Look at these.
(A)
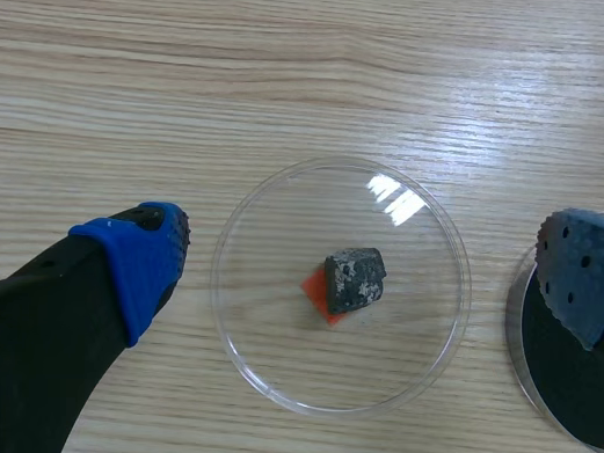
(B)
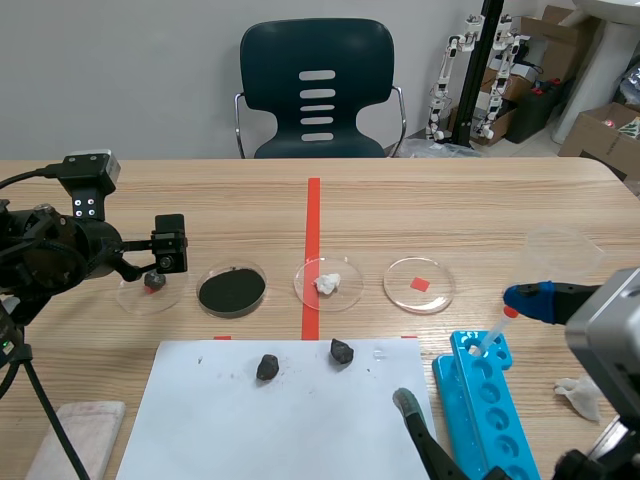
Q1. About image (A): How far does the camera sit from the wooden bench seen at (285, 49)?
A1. Roughly 19.4 cm from the viewpoint.

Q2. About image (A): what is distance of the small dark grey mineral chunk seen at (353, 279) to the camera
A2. 15.7 cm.

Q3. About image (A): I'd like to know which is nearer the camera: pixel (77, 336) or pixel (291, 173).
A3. Pixel (77, 336) is in front.

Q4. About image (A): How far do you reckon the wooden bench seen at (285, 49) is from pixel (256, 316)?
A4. The distance is about 11.3 cm.

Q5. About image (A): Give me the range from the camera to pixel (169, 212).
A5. About 11.1 cm.

